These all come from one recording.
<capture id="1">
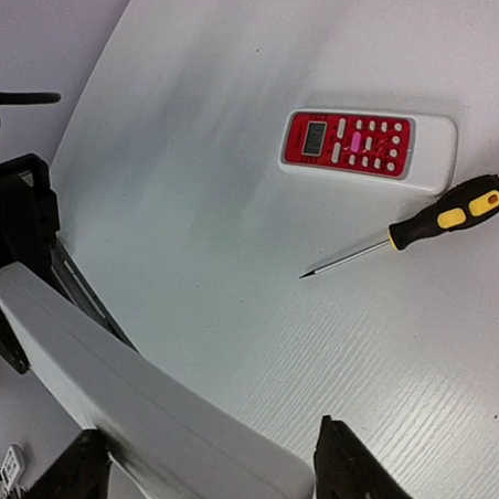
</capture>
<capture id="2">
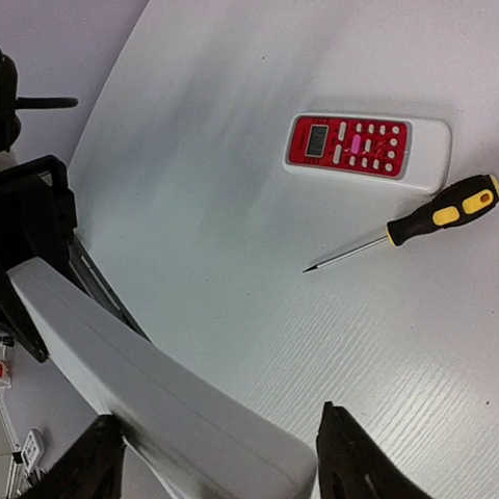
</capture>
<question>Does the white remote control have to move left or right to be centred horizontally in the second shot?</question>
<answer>left</answer>
